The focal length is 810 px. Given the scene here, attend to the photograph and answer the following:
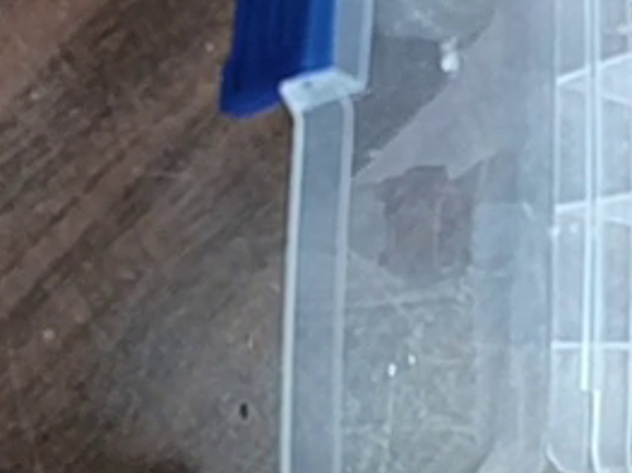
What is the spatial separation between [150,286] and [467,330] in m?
0.05

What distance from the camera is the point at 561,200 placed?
5.48 inches

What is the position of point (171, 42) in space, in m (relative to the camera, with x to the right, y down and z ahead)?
(-0.021, -0.028, 0.114)

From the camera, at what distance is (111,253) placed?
10.8cm

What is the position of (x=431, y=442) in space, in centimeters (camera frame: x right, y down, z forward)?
(1.7, 3.2, 12.0)

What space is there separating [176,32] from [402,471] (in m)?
0.07

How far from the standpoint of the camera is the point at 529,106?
135mm

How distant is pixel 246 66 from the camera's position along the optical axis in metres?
0.09

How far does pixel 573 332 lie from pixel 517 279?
14 millimetres

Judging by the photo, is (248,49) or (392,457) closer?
(248,49)

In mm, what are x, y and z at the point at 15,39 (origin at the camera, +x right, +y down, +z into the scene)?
(-42, -26, 104)

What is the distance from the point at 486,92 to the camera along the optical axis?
12.8 centimetres

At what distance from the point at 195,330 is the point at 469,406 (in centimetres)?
4.5

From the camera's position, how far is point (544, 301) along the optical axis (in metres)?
0.14

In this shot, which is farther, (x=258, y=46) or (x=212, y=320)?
(x=212, y=320)

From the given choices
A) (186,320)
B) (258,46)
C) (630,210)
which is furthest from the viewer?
(630,210)

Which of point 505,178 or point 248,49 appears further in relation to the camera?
point 505,178

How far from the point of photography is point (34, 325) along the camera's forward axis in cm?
10.2

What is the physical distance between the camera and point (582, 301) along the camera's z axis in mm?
134

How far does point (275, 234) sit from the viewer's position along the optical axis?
118 mm

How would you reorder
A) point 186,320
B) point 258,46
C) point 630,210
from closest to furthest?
1. point 258,46
2. point 186,320
3. point 630,210

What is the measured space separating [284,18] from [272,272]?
43 millimetres
